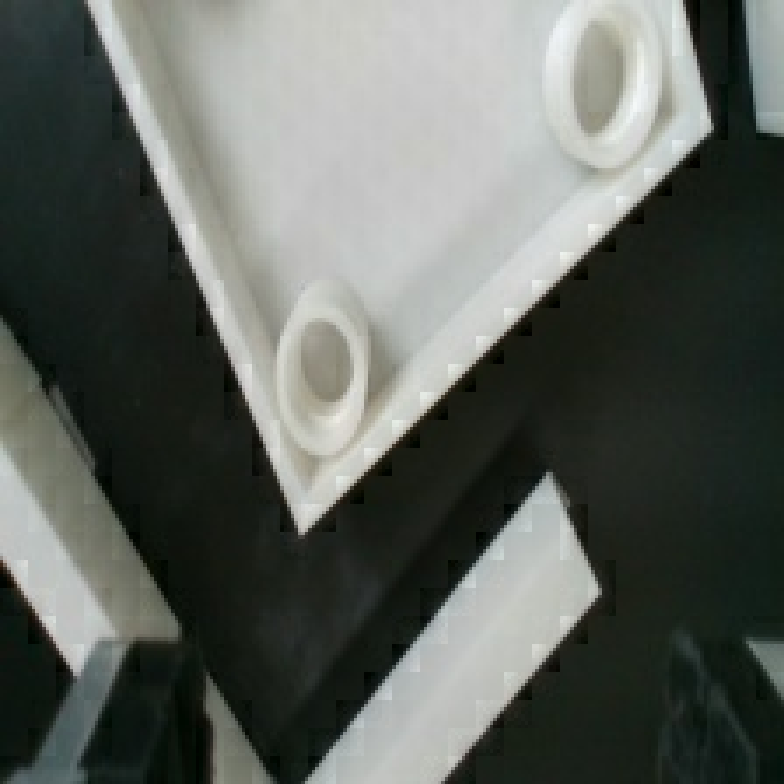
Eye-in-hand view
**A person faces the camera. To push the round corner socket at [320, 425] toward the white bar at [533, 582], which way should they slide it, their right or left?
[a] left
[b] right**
[a]

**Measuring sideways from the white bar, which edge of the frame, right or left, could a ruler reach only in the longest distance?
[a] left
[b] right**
[a]

